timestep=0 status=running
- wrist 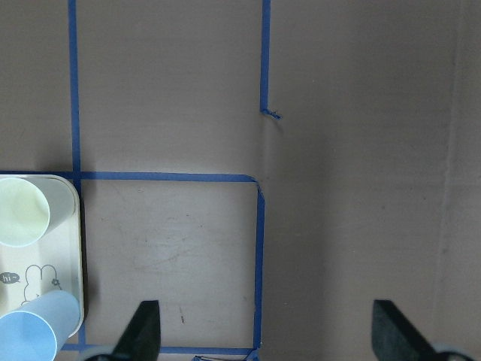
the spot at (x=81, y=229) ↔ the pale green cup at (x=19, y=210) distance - 8.3 cm
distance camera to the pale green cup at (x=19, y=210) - 45.4 cm
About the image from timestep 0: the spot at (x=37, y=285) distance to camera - 47.1 cm
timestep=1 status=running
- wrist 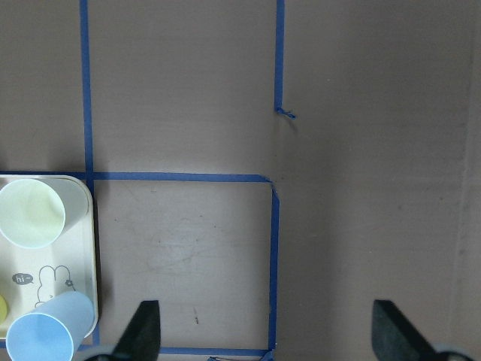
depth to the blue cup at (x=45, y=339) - 43.6 cm
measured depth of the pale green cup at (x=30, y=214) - 44.0 cm
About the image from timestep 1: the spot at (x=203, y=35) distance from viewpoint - 42.5 cm
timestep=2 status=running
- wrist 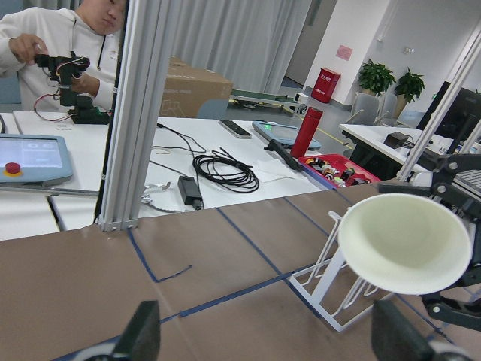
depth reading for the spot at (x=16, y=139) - 89.7 cm
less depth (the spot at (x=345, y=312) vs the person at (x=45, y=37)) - the spot at (x=345, y=312)
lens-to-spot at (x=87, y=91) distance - 129.9 cm
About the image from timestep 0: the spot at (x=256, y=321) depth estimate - 47.3 cm
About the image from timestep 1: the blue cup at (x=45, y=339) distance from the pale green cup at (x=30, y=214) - 15.9 cm
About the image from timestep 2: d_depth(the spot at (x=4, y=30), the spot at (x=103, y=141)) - 18.0 cm
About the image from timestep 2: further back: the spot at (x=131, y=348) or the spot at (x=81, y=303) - the spot at (x=81, y=303)
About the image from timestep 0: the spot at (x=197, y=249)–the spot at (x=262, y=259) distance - 8.7 cm
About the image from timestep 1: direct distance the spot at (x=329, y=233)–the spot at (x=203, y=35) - 29.4 cm
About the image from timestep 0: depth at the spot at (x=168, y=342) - 47.8 cm
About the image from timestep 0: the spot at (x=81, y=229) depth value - 46.1 cm
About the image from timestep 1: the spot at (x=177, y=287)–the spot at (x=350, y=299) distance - 23.1 cm
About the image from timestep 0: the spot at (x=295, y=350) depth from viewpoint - 47.8 cm
